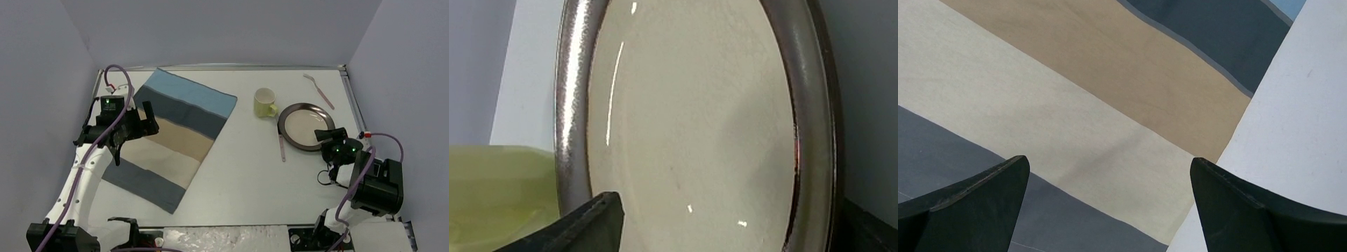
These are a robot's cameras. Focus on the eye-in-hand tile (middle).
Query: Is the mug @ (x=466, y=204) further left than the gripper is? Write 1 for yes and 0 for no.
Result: 1
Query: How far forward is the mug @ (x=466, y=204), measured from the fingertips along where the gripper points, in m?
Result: 0.072 m
